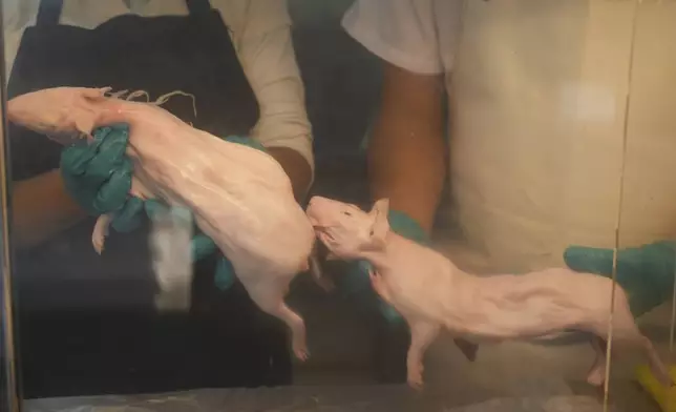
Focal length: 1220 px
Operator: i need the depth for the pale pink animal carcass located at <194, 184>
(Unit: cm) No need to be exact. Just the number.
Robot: 137
